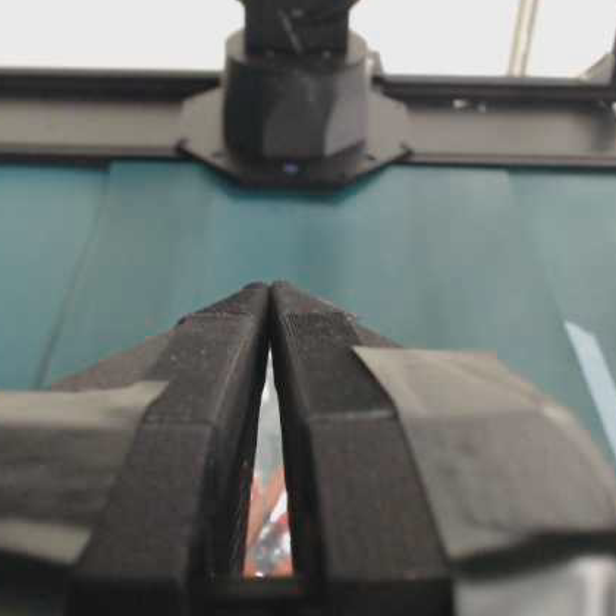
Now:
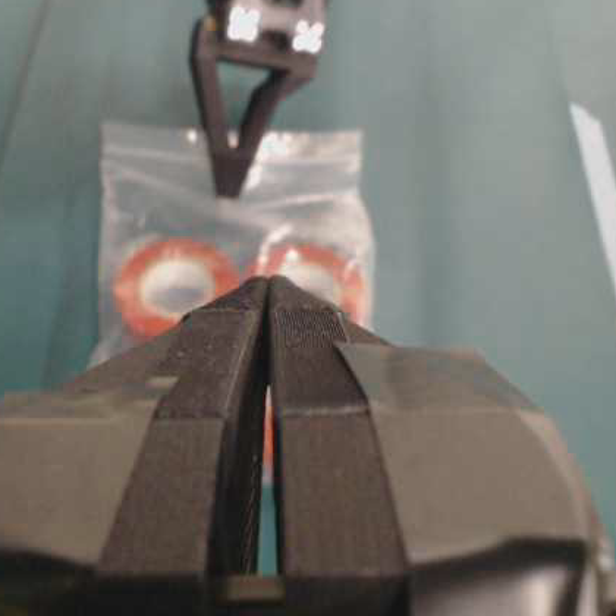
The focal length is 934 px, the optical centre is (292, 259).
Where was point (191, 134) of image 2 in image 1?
hidden
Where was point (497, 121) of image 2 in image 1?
[498, 337]
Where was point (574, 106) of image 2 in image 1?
[569, 323]
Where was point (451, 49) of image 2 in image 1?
[449, 278]
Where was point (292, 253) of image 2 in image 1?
hidden
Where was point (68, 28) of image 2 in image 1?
[98, 273]
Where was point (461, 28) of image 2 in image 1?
[457, 261]
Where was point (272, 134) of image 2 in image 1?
hidden
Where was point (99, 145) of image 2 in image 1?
hidden
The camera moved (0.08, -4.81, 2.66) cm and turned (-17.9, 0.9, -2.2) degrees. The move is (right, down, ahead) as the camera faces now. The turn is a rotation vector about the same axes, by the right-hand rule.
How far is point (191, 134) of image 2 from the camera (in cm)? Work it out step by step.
Same point in image 1: hidden, so can't triangulate
Estimated depth ≈ 51.8 cm
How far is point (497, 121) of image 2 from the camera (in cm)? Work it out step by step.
Same point in image 1: (498, 337)
Lens distortion: small
Without the rotation = (498, 337) rotated by (17.9, -0.9, 2.2) degrees = (489, 49)
Disparity in y = 49 − 121 = -72 px
Pixels from centre = 49 − 259 = -210 px
Depth = (focal length × move down − pixels from centre × move ahead) ÷ disparity = (934 × (-4.81) − (-210) × 2.66) ÷ (-72) = (-4492.54 − (-558.6)) ÷ (-72) = -3933.94 ÷ (-72) = 54.6 cm
